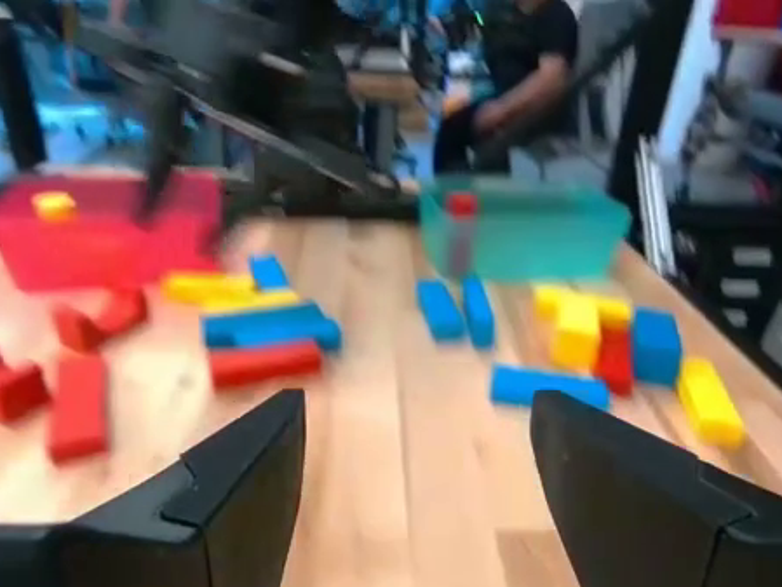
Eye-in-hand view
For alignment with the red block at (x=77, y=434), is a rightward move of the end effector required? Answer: No.
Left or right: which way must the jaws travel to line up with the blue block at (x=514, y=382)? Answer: It's right for the blue block at (x=514, y=382).
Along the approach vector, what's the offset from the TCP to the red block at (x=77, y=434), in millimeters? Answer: 173 mm in the pointing direction.
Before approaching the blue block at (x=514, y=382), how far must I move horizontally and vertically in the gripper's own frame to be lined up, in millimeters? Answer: It's 83 mm right and 111 mm down.
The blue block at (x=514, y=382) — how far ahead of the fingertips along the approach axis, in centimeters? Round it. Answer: 24 cm along the approach axis.
